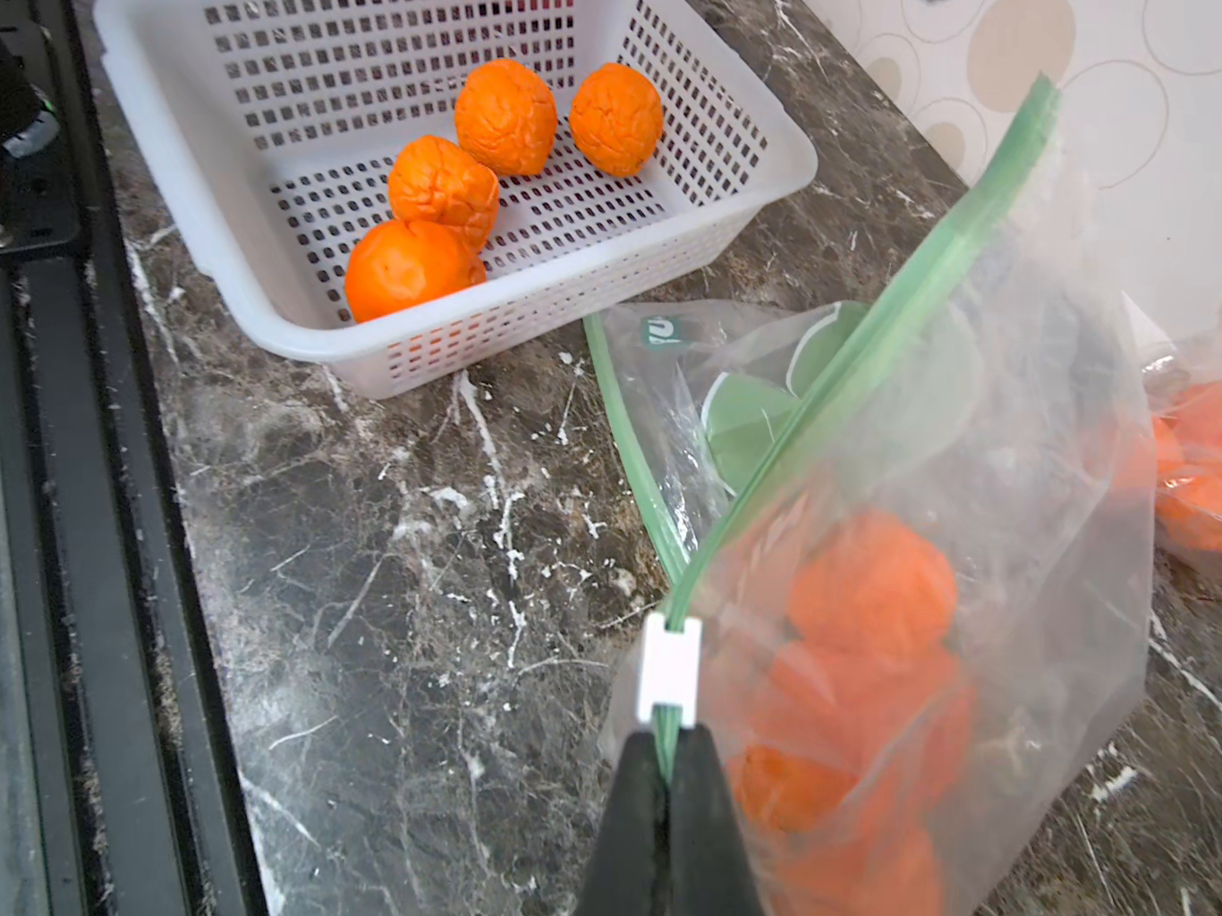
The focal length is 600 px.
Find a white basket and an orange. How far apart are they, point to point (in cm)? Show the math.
White basket: pixel (278, 70), depth ≈ 37.9 cm
Orange: pixel (618, 106), depth ≈ 44.0 cm
Offset across the image ≈ 21.1 cm
Depth offset = 44.0 - 37.9 = 6.1 cm
Total distance = sqrt(offset across the image^2 + depth offset^2) = sqrt(21.1^2 + 6.1^2) = 22.0 cm
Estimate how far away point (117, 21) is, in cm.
30.3
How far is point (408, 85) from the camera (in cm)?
43.2
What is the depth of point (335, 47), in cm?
39.6
